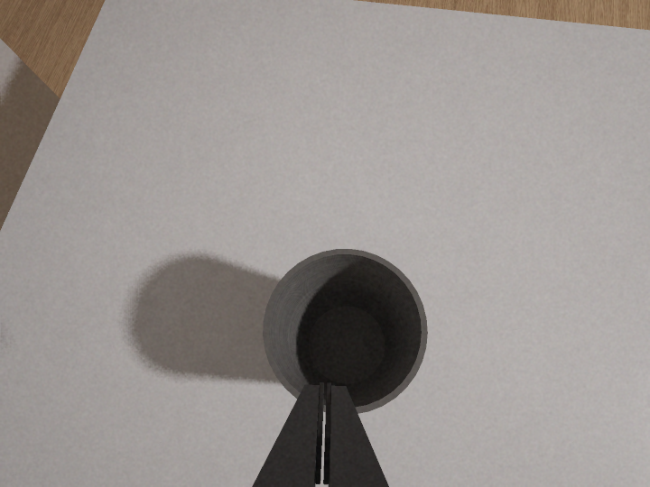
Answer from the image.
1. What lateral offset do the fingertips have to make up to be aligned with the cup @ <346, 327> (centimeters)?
My estimate is 1.0 centimetres to the right.
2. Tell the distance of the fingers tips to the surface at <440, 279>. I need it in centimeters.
Estimated at 20.6 centimetres.
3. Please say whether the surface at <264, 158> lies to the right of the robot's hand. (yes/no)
no
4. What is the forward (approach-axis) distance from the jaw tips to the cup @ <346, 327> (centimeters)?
15.8 centimetres from the fingertips.
